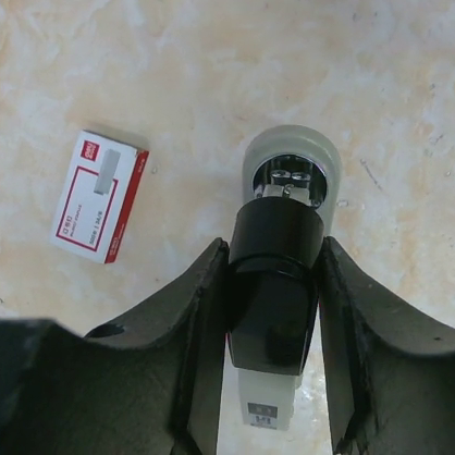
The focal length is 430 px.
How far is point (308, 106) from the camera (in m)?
0.232
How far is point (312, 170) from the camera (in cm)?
14.6
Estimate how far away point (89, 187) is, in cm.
23.7
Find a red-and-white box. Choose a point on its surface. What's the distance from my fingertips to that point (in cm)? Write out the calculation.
Where the fingertips would meet: at (274, 249), depth ≈ 14.9 cm
Red-and-white box: at (106, 169), depth ≈ 23.6 cm
Forward = object depth - fingertip depth = 23.6 - 14.9 = 8.7 cm
Right of the fingertips ≈ -9.3 cm
Down from the fingertips ≈ -3.3 cm
Straight-line distance = sqrt(forward^2 + right^2 + down^2) = sqrt(8.7^2 + (-9.3)^2 + (-3.3)^2) = 13.2 cm
